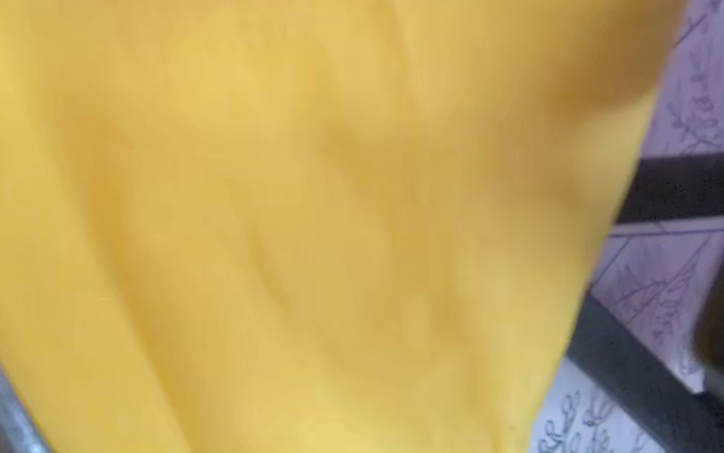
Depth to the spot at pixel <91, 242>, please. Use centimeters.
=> 6.3 centimetres
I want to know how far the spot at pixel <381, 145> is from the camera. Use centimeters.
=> 8.1 centimetres
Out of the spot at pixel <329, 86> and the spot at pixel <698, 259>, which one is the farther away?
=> the spot at pixel <698, 259>
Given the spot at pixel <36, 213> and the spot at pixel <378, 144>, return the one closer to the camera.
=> the spot at pixel <36, 213>
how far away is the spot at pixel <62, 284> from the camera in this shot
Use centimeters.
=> 6.1 centimetres
